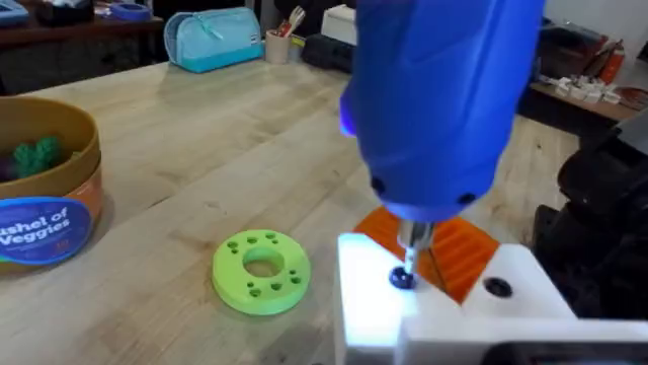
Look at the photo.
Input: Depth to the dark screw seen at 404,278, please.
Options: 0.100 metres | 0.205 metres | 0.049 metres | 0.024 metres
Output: 0.100 metres
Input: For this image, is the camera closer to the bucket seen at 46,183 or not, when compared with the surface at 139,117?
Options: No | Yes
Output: Yes
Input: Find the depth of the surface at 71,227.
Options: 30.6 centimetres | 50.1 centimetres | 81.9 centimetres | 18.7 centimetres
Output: 30.6 centimetres
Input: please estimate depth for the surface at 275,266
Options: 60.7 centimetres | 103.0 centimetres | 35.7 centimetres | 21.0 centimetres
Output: 35.7 centimetres
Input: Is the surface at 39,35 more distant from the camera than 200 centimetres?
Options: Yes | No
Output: No
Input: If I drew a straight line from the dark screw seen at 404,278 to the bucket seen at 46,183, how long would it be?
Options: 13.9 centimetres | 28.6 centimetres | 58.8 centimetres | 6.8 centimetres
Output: 28.6 centimetres
